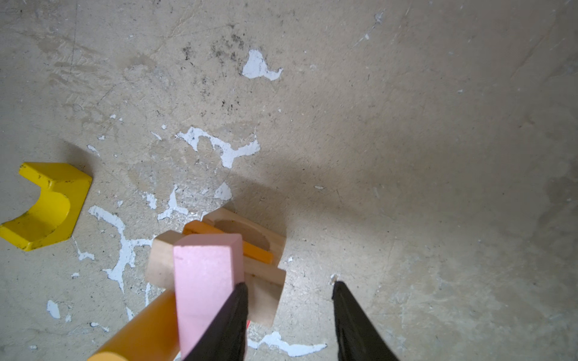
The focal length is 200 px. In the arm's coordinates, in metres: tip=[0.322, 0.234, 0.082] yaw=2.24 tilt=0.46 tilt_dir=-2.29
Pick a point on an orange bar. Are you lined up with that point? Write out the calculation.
Orange bar: pixel (253, 252)
Spot straight below the gripper: (289, 277)
Error right in the image ≈ -0.022 m
Error up in the image ≈ 0.009 m
Image right, in the arm's axes = (cos(yaw), sin(yaw)) = (cos(2.24), sin(2.24)) = (-0.620, 0.784)
Image up, in the arm's axes = (-sin(yaw), cos(yaw)) = (-0.784, -0.620)
Move = error right * image right + error up * image up = -0.022 * (-0.620, 0.784) + 0.009 * (-0.784, -0.620) = (0.007, -0.023) m
Target = tip + move = (0.322, 0.234) + (0.007, -0.023) = (0.329, 0.211) m
Distance to move = sqrt(0.007^2 + (-0.023)^2) = 0.024 m
Lined up (within 0.02 m)? 0.024 >= 0.02, so no
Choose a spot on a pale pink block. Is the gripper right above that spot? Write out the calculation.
Pale pink block: pixel (207, 256)
Spot straight below the gripper: (289, 277)
Error right in the image ≈ -0.036 m
Error up in the image ≈ 0.018 m
Image right, in the arm's axes = (cos(yaw), sin(yaw)) = (cos(2.24), sin(2.24)) = (-0.620, 0.784)
Image up, in the arm's axes = (-sin(yaw), cos(yaw)) = (-0.784, -0.620)
Move = error right * image right + error up * image up = -0.036 * (-0.620, 0.784) + 0.018 * (-0.784, -0.620) = (0.008, -0.039) m
Target = tip + move = (0.322, 0.234) + (0.008, -0.039) = (0.330, 0.195) m
Distance to move = sqrt(0.008^2 + (-0.039)^2) = 0.040 m
Lined up (within 0.02 m)? 0.040 >= 0.02, so no
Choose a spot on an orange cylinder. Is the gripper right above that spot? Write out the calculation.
Orange cylinder: pixel (147, 339)
Spot straight below the gripper: (289, 277)
Error right in the image ≈ -0.060 m
Error up in the image ≈ -0.015 m
Image right, in the arm's axes = (cos(yaw), sin(yaw)) = (cos(2.24), sin(2.24)) = (-0.620, 0.784)
Image up, in the arm's axes = (-sin(yaw), cos(yaw)) = (-0.784, -0.620)
Move = error right * image right + error up * image up = -0.060 * (-0.620, 0.784) + (-0.015) * (-0.784, -0.620) = (0.049, -0.038) m
Target = tip + move = (0.322, 0.234) + (0.049, -0.038) = (0.371, 0.196) m
Distance to move = sqrt(0.049^2 + (-0.038)^2) = 0.062 m
Lined up (within 0.02 m)? 0.062 >= 0.02, so no
